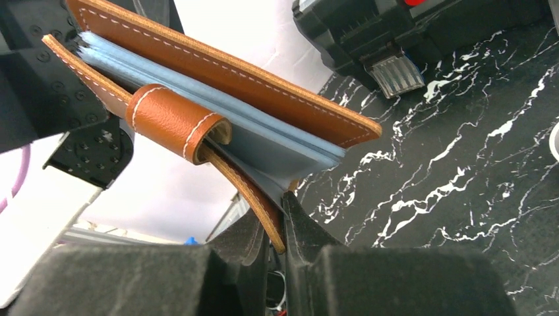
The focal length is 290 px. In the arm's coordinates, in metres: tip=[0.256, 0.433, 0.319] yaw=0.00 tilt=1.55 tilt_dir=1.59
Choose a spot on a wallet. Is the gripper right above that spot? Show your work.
Wallet: at (222, 112)
Spot straight below the gripper: (482, 289)
Gap right in the picture ~ 0.041 m (measured parallel to the ground, though from here the point appears left of the landing spot)
Gap up in the picture ~ -0.010 m (measured parallel to the ground, though from here the point appears above the landing spot)
Picture right, in the arm's axes = (cos(yaw), sin(yaw)) = (cos(0.00), sin(0.00)) = (1.000, 0.000)
Picture up, in the arm's axes = (-sin(yaw), cos(yaw)) = (0.000, 1.000)
Move = gap right * picture right + gap up * picture up = 0.041 * (1.000, 0.000) + (-0.010) * (0.000, 1.000) = (0.041, -0.010) m
Target = tip + move = (0.256, 0.433) + (0.041, -0.010) = (0.297, 0.423) m
Distance to move = sqrt(0.041**2 + (-0.010)**2) = 0.042 m
Lined up (within 0.02 m)? 0.042 >= 0.02, so no
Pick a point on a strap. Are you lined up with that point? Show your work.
Strap: at (165, 116)
Spot straight below the gripper: (482, 289)
Gap right in the picture ~ 0.034 m (measured parallel to the ground, though from here the point appears left of the landing spot)
Gap up in the picture ~ -0.016 m (measured parallel to the ground, though from here the point appears above the landing spot)
Picture right, in the arm's axes = (cos(yaw), sin(yaw)) = (cos(0.00), sin(0.00)) = (1.000, 0.000)
Picture up, in the arm's axes = (-sin(yaw), cos(yaw)) = (0.000, 1.000)
Move = gap right * picture right + gap up * picture up = 0.034 * (1.000, 0.000) + (-0.016) * (0.000, 1.000) = (0.034, -0.016) m
Target = tip + move = (0.256, 0.433) + (0.034, -0.016) = (0.290, 0.417) m
Distance to move = sqrt(0.034**2 + (-0.016)**2) = 0.038 m
Lined up (within 0.02 m)? 0.038 >= 0.02, so no
